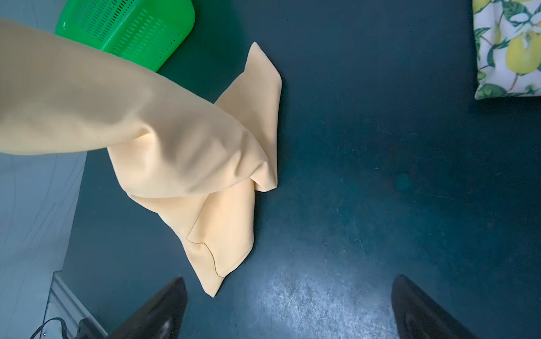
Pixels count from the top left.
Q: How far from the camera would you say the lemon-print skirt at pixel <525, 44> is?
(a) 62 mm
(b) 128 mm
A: b
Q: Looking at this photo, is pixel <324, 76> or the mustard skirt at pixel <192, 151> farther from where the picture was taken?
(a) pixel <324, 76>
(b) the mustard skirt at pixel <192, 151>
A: a
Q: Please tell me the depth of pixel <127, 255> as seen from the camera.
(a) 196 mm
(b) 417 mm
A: b
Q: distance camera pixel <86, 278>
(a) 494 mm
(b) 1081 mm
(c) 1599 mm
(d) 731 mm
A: a
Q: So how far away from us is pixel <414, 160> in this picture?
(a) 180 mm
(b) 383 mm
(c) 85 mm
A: a
